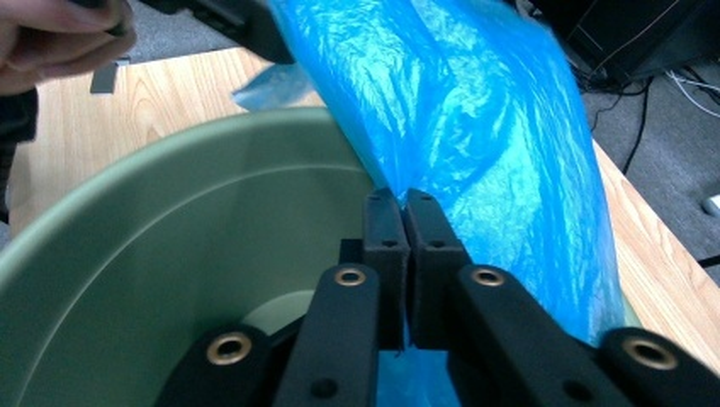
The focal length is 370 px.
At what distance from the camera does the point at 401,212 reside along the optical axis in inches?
4.18

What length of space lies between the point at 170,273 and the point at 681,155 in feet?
5.693

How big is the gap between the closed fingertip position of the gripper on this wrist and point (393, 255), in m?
0.033

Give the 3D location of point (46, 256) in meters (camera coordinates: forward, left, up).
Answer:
(0.117, 0.100, -0.017)

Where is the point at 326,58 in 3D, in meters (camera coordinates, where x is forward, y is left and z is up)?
(0.119, 0.011, 0.047)

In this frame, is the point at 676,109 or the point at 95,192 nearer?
the point at 95,192

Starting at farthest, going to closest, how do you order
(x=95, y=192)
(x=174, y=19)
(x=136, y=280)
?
(x=174, y=19), (x=136, y=280), (x=95, y=192)

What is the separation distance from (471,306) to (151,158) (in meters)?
0.121

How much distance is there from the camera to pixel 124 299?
0.516 feet

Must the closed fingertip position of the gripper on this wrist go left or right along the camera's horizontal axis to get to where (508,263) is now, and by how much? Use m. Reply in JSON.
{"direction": "right", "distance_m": 0.038}

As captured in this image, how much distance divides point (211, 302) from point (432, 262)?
0.192 metres

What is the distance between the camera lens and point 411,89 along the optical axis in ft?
0.434

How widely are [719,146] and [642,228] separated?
146.5 cm

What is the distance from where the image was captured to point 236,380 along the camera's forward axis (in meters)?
0.051

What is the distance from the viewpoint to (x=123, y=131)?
366 millimetres

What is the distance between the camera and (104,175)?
125 mm

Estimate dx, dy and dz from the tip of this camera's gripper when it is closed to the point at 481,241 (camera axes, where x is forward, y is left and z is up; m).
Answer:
(0.007, -0.031, -0.006)

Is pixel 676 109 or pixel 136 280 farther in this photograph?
pixel 676 109

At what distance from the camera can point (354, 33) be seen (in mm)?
125

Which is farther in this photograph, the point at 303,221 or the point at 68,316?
the point at 303,221

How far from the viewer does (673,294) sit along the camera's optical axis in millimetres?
361

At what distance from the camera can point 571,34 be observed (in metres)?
1.417

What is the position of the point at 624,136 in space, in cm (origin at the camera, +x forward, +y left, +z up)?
(134.6, -97.3, 24.5)

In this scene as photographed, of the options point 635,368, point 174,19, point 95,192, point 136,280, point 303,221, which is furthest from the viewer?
point 174,19

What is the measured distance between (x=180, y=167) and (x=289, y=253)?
11.5 centimetres

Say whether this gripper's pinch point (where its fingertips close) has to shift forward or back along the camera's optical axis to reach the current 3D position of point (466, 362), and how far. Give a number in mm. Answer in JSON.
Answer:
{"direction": "back", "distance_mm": 44}

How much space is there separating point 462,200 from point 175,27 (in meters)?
1.521
